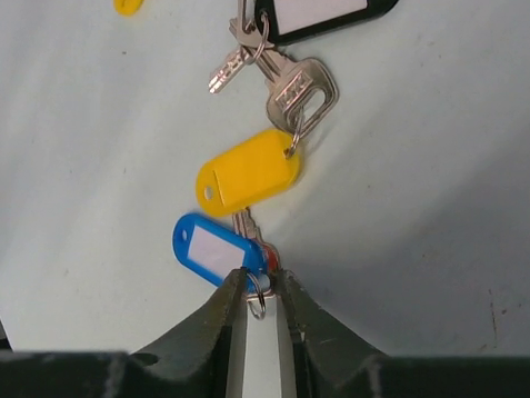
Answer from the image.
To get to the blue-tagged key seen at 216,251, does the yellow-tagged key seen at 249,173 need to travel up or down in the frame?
Down.

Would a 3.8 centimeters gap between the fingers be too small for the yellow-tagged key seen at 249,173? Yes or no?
No.

